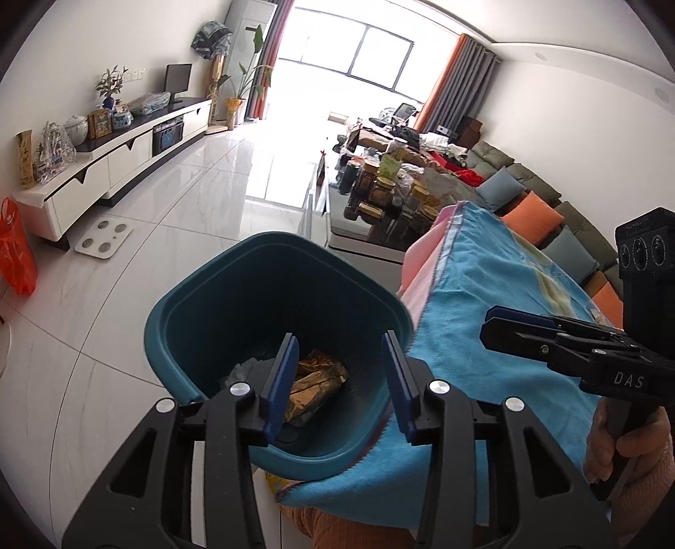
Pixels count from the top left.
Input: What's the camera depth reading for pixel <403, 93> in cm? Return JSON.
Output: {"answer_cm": 391}
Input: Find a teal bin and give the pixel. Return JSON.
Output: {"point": [177, 321]}
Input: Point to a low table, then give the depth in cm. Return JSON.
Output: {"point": [359, 237], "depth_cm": 90}
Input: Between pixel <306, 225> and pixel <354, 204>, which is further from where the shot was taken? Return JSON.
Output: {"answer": "pixel <306, 225>"}
